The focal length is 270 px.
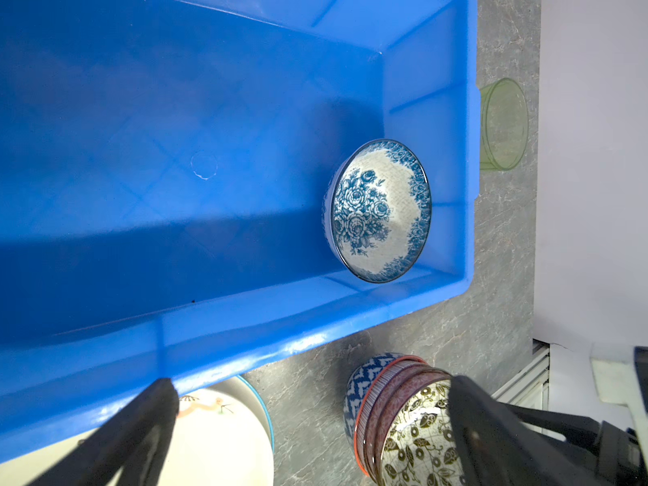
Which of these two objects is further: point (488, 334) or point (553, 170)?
point (553, 170)

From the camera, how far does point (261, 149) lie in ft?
0.78

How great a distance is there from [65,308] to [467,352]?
50.3 centimetres

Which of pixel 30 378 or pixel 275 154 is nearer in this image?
pixel 30 378

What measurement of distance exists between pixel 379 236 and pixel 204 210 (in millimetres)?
173

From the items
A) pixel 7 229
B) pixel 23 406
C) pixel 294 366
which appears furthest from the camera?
pixel 294 366

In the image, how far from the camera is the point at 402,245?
27.9 centimetres

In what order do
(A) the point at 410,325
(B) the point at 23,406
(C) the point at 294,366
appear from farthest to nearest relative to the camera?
(A) the point at 410,325 → (C) the point at 294,366 → (B) the point at 23,406

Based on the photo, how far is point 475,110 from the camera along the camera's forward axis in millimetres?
241

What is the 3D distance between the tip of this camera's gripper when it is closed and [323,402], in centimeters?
24.2

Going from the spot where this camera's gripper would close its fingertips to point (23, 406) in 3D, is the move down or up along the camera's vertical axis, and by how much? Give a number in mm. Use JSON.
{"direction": "down", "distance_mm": 19}

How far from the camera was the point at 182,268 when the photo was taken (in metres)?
0.21

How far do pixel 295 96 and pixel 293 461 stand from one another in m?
0.35

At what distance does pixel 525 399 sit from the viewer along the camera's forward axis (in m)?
0.58

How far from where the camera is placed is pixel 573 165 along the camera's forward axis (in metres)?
0.50

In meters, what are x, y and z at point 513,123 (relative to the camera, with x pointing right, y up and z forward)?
(0.190, 0.113, 0.288)

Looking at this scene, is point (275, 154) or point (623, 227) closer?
point (275, 154)

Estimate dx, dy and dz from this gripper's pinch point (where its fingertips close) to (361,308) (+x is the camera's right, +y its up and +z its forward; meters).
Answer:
(0.033, 0.005, 0.107)

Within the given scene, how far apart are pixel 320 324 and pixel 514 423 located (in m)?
0.12

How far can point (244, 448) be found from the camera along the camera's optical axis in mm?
215

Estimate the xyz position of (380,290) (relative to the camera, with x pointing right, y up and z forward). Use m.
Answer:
(0.046, -0.037, 0.233)

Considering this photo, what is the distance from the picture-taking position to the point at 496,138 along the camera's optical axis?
274 millimetres

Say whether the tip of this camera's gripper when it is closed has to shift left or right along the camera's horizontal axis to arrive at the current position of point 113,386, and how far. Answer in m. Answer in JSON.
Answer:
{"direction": "left", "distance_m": 0.095}

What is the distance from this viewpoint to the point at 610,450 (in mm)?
212

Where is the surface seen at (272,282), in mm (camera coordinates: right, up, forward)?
(-48, -34, 254)

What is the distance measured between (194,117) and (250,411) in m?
0.22

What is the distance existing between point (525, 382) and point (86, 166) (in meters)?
0.76
